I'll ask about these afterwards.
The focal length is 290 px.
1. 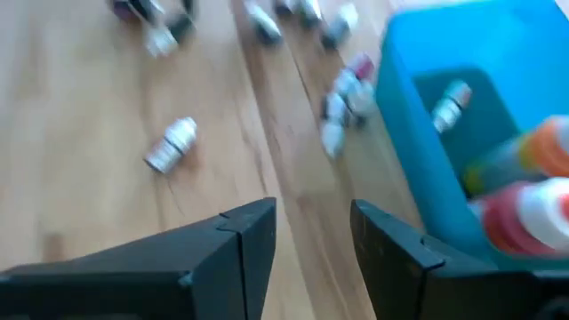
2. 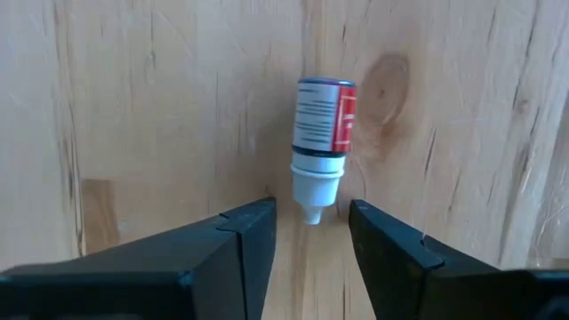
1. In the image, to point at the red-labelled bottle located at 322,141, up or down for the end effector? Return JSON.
{"answer": "up"}
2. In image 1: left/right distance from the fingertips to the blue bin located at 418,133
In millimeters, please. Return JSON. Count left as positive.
{"left_mm": -73}
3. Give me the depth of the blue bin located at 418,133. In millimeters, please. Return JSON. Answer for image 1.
{"answer_mm": 188}
